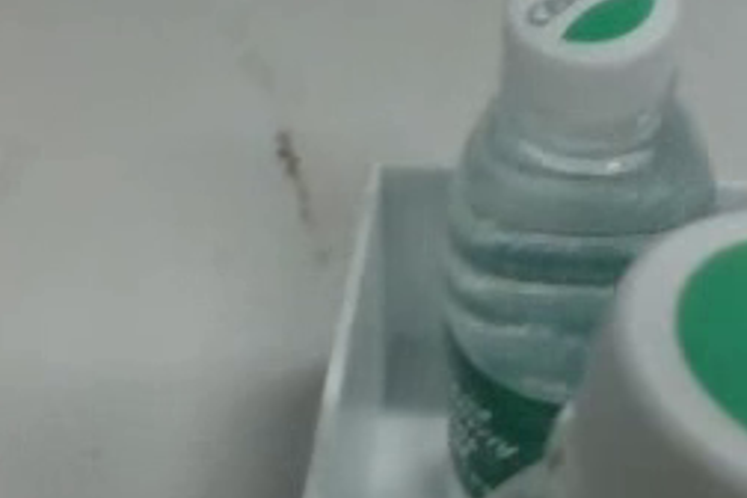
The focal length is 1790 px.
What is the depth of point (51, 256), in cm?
54.1
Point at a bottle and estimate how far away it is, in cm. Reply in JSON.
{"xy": [582, 164], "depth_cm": 33.8}
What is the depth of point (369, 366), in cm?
45.7
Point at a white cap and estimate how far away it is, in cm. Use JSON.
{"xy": [594, 7], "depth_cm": 32.0}
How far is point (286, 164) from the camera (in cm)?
55.2
